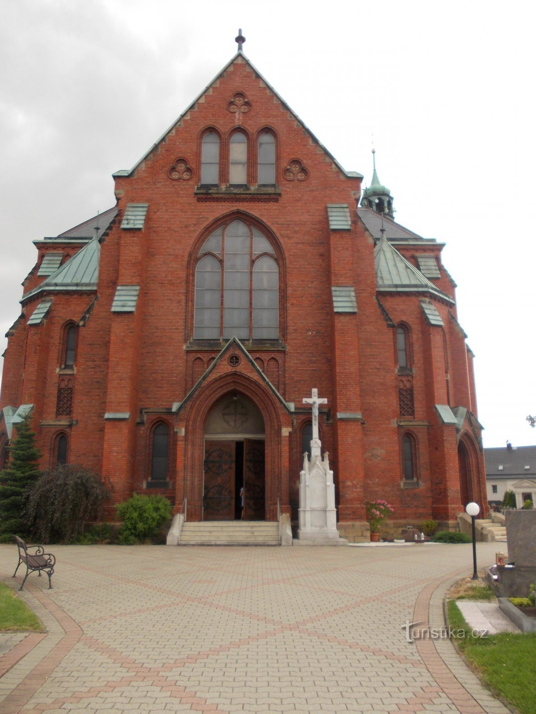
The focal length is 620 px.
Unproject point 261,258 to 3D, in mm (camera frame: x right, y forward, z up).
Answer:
(-269, 24047, 3841)

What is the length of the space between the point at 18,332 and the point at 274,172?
1314cm

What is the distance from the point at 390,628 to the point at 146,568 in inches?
285

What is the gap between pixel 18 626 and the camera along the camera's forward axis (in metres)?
8.29

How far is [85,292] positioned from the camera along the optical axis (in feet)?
81.8

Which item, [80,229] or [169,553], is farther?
[80,229]

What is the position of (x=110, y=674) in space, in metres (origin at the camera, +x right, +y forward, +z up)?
(-1.62, 6.38, -3.28)

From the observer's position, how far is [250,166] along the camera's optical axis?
80.7 feet

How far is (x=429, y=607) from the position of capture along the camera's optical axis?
32.1ft

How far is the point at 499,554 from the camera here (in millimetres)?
11039

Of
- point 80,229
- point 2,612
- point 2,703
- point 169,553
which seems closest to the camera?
point 2,703

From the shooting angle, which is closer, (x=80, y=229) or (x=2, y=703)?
(x=2, y=703)

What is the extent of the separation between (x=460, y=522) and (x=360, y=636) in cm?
1579

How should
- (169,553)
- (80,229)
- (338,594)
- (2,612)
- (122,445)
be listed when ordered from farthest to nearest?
(80,229) > (122,445) > (169,553) > (338,594) > (2,612)

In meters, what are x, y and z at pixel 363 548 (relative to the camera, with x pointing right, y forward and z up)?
(2.93, 19.05, -5.90)

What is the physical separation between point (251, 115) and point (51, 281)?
1065 centimetres

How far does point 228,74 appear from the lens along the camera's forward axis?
997 inches

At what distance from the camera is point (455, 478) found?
909 inches

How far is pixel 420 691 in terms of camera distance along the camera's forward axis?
237 inches

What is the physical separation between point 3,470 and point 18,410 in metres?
3.22

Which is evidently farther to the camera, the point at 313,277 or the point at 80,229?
the point at 80,229

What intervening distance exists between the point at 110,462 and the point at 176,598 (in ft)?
36.5

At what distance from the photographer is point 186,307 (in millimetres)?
23312
